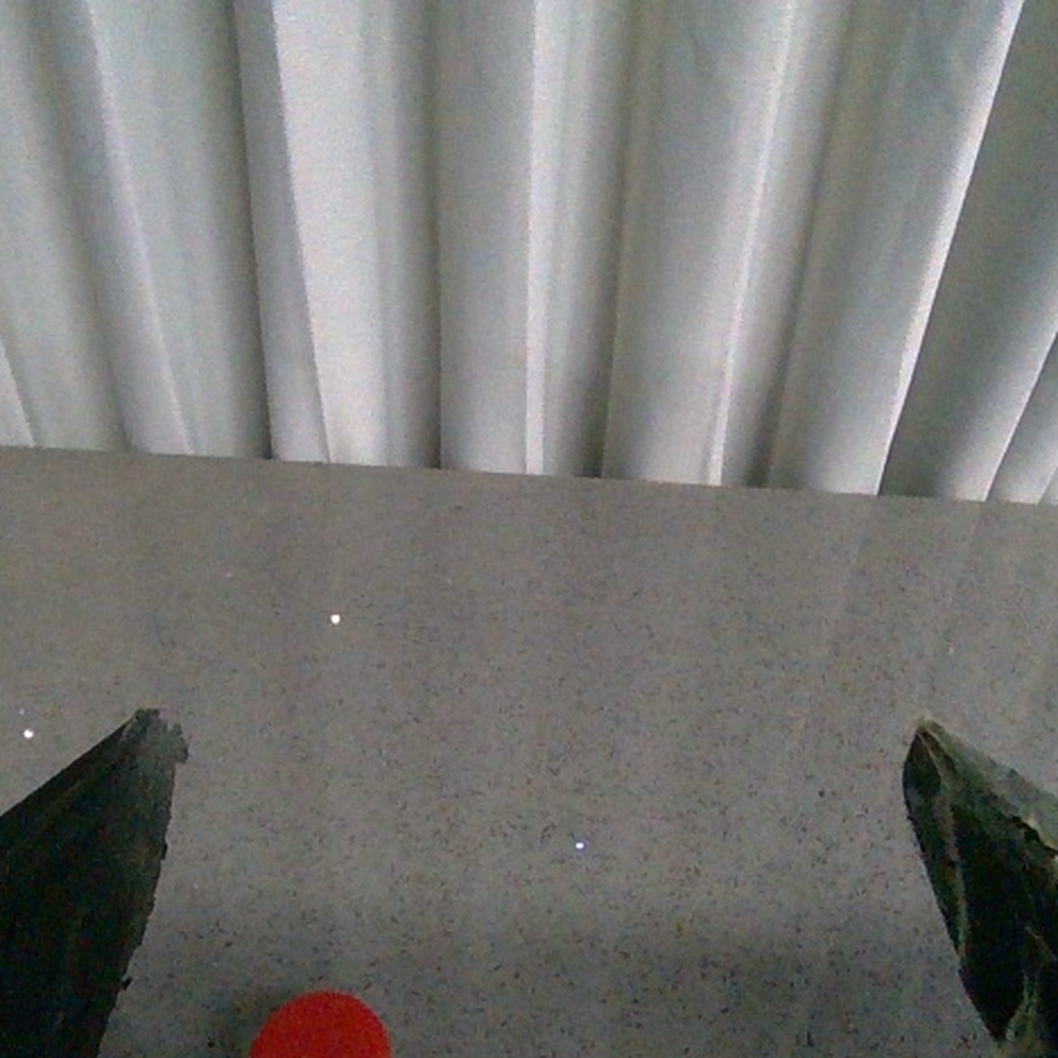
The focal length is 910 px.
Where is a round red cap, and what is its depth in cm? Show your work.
Position in the image: (319, 1045)
Opposite edges: (256, 1037), (389, 1037)
Size in the image = 389 - 256 = 133 px
Physical size: about 3.6 cm
Distance = focal length * physical size / size in the image = 910 * 3.6 / 133 = 24.6 cm
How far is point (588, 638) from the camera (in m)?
0.515
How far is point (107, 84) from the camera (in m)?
0.569
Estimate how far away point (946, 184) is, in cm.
54.1
